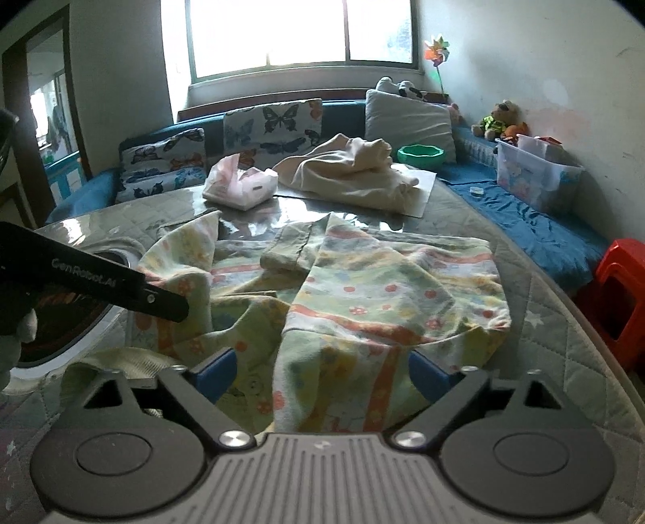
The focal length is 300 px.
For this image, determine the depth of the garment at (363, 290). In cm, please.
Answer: around 23.2 cm
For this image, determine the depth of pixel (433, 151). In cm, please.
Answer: around 154.5 cm
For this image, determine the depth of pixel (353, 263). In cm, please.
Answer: around 26.6 cm
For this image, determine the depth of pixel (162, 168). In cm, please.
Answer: around 157.1 cm
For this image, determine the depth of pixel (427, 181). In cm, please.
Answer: around 49.4 cm
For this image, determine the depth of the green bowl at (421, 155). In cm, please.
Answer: around 143.1 cm
